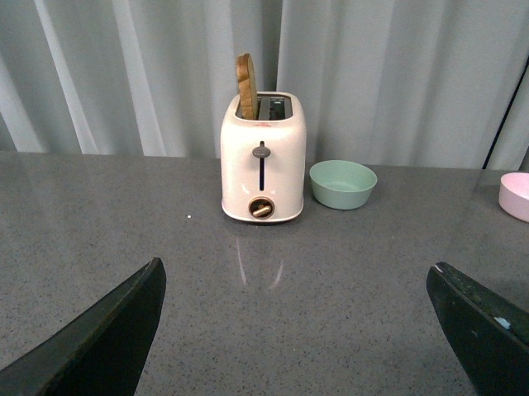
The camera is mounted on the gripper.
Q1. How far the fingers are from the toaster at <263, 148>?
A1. about 35.2 cm

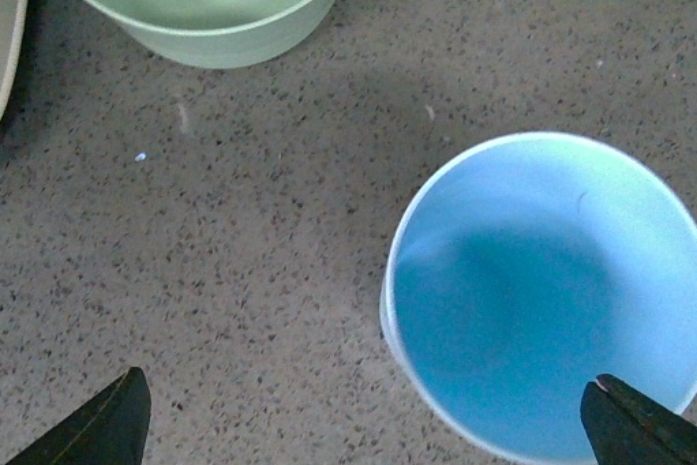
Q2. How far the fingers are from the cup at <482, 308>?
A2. about 11.6 cm

